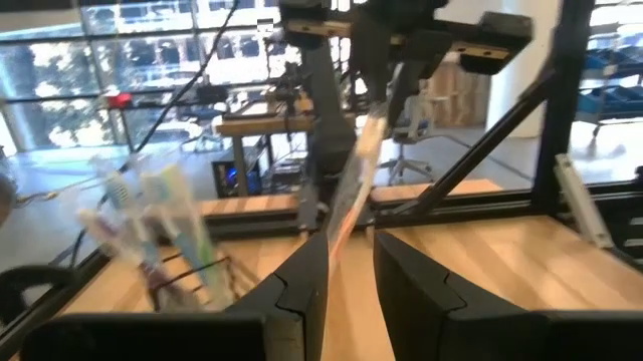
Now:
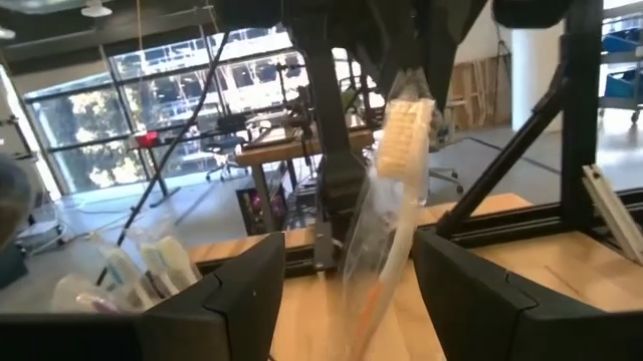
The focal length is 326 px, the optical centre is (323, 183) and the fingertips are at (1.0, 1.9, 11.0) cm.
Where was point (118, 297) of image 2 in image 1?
[117, 222]
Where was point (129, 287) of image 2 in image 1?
[126, 215]
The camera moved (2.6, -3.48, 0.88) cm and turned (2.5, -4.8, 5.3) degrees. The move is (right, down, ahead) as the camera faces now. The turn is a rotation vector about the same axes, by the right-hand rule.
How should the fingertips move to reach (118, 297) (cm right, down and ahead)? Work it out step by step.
Same point in image 1: (117, 222)
Lens distortion: small
Corrected for the turn = (117, 222) rotated by (-2.5, 4.8, -5.3) degrees = (157, 251)
Parallax in y = 251 - 297 = -46 px
Pixels from centre = 251 - 183 = 68 px
Depth = (focal length × move down - pixels from centre × move ahead) / parallax = (326 × (-3.48) - 68 × 0.88) / (-46) = (-1134.48 - 59.84) / (-46) = -1194.32 / (-46) = 26.0 cm
Right of the camera ≈ -16.6 cm
Down from the camera ≈ 9.2 cm
From the fingertips = (right, down, depth) - fingertips = (-16.6, 9.2, 26.0) - (1.0, 1.9, 11.0) = (-17.6, 7.3, 15.0) cm
If I closed now, would that point be between the fingertips? no
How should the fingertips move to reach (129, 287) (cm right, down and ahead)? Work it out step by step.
Same point in image 1: (126, 215)
Lens distortion: small
Corrected for the turn = (126, 215) rotated by (-2.5, 4.8, -5.3) degrees = (165, 244)
Parallax in y = 244 - 287 = -43 px
Pixels from centre = 244 - 183 = 61 px
Depth = (focal length × move down - pixels from centre × move ahead) / parallax = (326 × (-3.48) - 61 × 0.88) / (-43) = (-1134.48 - 53.68) / (-43) = -1188.16 / (-43) = 27.6 cm
Right of the camera ≈ -16.6 cm
Down from the camera ≈ 8.9 cm
From the fingertips = (right, down, depth) - fingertips = (-16.6, 8.9, 27.6) - (1.0, 1.9, 11.0) = (-17.6, 7.0, 16.6) cm
If I closed now, would that point be between the fingertips? no
